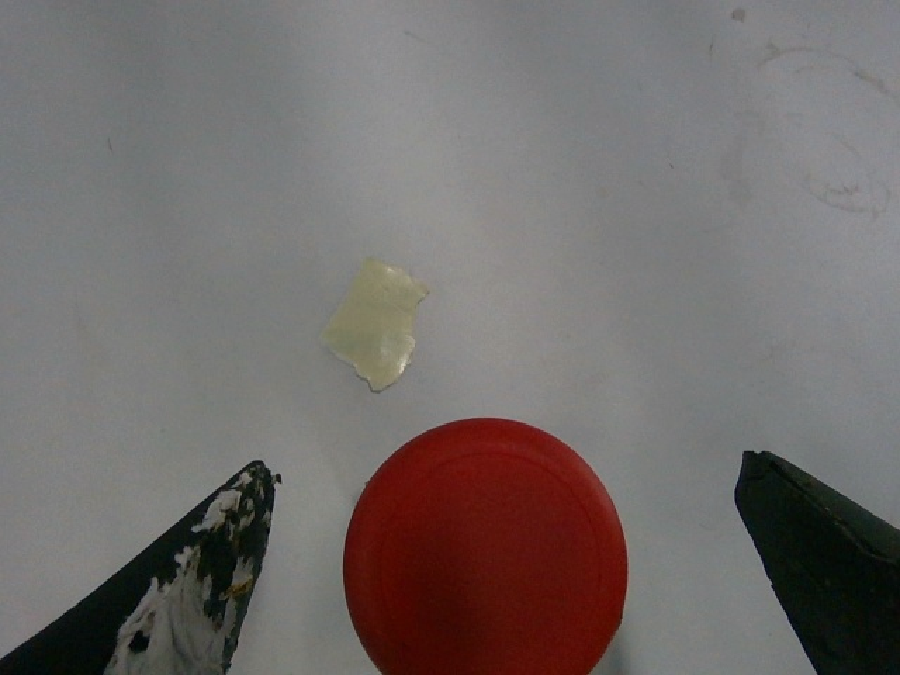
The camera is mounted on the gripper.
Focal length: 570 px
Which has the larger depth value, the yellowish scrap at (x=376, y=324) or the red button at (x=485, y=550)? The yellowish scrap, it's more distant.
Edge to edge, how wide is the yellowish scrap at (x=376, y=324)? Probably around 2.2cm.
